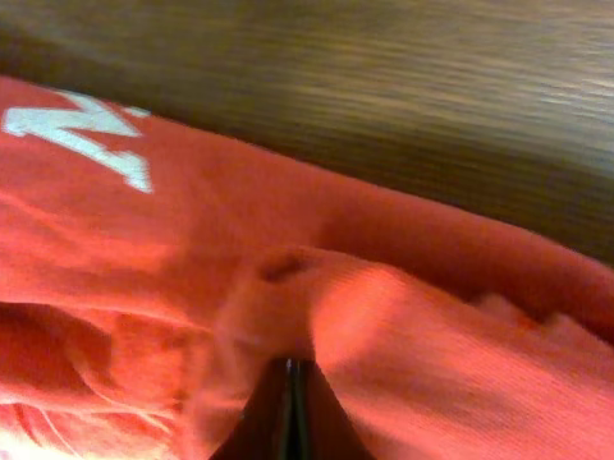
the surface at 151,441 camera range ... 15 centimeters
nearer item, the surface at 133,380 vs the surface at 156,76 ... the surface at 156,76
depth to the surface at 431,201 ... 11 centimeters
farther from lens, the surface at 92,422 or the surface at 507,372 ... the surface at 92,422
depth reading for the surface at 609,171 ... 10 centimeters
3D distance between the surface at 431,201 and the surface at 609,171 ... 4 centimeters
